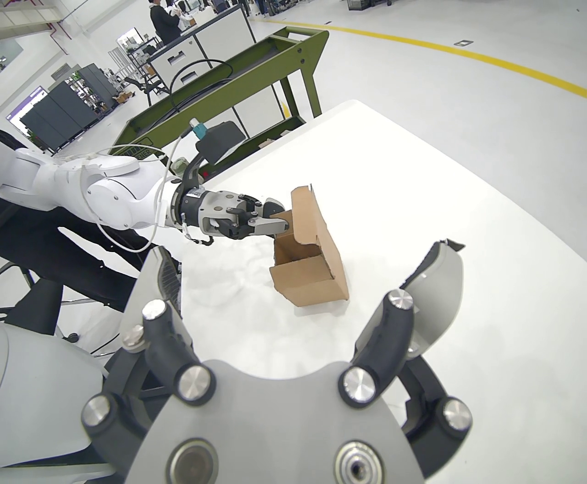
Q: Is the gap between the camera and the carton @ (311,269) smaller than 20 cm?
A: No
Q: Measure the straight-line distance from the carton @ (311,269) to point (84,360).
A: 47.5 cm
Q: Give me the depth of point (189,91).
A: 83.1 cm
